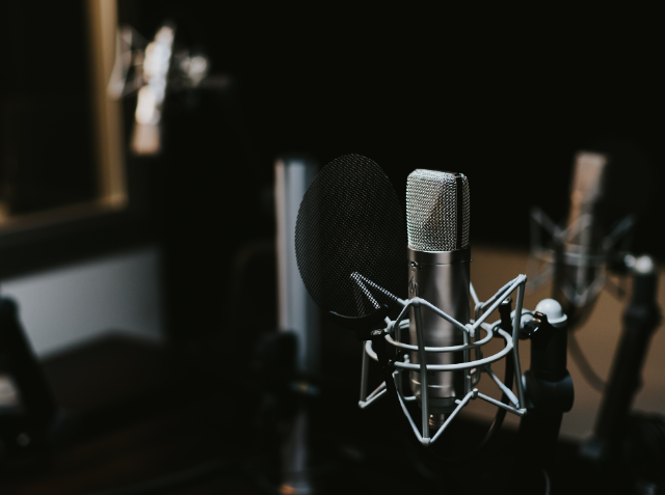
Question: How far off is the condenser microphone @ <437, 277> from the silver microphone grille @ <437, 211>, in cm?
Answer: approx 5.1 centimeters

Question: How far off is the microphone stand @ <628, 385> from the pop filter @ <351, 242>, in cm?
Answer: approx 75.4 centimeters

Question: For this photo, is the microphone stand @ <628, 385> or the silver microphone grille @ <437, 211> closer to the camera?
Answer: The silver microphone grille, by the look of it.

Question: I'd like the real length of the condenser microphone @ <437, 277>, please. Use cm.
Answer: Looks like 19.5 centimeters.

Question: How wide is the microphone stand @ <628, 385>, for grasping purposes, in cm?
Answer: My estimate is 4.2 centimeters.

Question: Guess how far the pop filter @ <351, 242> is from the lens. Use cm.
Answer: It's roughly 83.1 centimeters from the lens.

